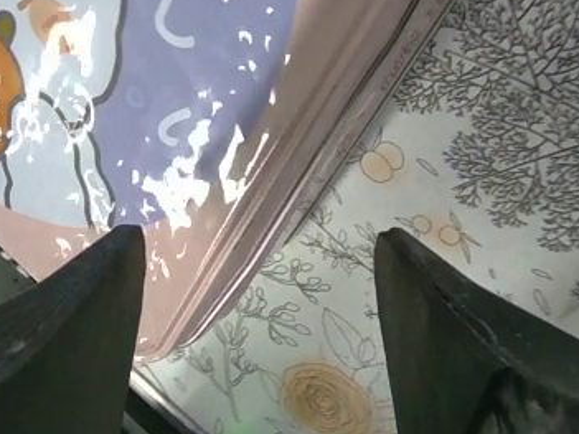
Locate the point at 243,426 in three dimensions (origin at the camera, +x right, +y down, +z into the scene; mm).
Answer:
(-19, 86, 304)

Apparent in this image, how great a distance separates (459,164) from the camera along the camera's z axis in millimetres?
208

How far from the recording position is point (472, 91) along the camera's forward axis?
19.6 centimetres

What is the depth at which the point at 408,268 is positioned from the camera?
0.118 meters

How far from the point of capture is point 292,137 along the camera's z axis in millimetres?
148

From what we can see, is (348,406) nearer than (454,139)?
No

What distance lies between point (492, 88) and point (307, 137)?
2.75 inches

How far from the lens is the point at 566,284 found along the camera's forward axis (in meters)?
0.211

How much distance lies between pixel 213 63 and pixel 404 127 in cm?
7.9

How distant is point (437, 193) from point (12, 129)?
0.406 feet

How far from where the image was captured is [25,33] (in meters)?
0.175

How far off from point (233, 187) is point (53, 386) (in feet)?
0.257

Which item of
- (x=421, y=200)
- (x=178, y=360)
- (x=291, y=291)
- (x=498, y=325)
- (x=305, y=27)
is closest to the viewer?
(x=498, y=325)

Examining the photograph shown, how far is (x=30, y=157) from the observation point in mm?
193

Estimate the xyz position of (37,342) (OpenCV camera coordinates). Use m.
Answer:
(-0.031, 0.015, 0.086)

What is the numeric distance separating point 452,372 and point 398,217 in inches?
5.30

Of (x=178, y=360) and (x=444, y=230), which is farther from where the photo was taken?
(x=178, y=360)

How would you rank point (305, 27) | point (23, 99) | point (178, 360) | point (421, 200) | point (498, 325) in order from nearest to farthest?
point (498, 325) → point (305, 27) → point (23, 99) → point (421, 200) → point (178, 360)

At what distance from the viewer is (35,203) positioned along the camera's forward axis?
0.654 ft

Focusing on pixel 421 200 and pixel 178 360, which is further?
pixel 178 360

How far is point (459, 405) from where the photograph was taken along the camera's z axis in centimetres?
8.9

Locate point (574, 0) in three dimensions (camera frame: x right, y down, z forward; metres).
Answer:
(0.070, -0.053, 0.174)

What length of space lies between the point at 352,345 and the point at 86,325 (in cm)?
16.5
